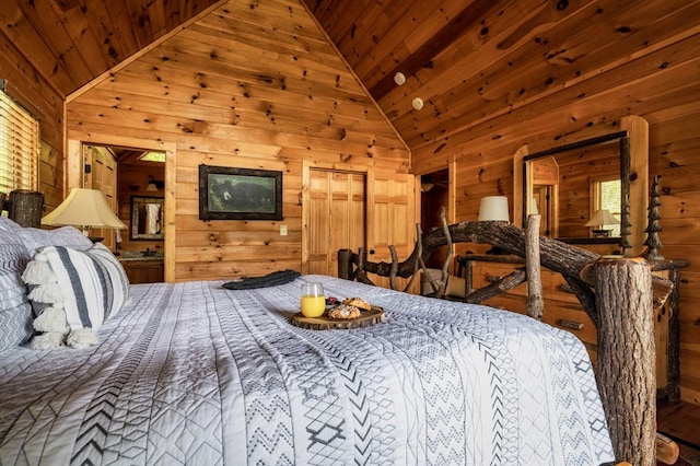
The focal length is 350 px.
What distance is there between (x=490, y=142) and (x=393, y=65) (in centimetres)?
137

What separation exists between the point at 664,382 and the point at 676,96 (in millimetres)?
1880

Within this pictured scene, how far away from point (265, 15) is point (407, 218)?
9.85 ft

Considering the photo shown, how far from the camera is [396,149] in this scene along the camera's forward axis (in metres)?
4.77

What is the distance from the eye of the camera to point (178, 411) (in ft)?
1.98

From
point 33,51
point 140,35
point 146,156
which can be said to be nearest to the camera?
point 33,51

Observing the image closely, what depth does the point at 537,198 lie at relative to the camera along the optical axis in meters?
3.30

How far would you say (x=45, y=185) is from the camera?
8.63 ft

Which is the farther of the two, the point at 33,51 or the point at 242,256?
the point at 242,256

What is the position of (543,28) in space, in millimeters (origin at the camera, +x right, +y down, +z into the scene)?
(1479, -1563, 2666)

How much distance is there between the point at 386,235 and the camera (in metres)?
4.66

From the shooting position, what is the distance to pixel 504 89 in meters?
3.31

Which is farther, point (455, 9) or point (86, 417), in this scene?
point (455, 9)

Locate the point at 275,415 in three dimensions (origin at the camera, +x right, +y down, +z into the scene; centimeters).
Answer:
(-14, 34, 64)

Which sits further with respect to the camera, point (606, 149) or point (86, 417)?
point (606, 149)

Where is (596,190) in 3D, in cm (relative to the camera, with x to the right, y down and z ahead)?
(198, -34, 279)

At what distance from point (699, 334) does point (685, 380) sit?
33 cm

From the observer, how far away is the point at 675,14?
2.14m

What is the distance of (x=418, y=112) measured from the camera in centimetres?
420

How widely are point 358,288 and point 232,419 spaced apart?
126 centimetres

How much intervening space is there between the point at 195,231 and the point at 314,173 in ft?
5.02

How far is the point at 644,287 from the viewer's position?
1.07m

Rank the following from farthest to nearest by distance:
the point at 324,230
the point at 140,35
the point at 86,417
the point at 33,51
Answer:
the point at 324,230 → the point at 140,35 → the point at 33,51 → the point at 86,417
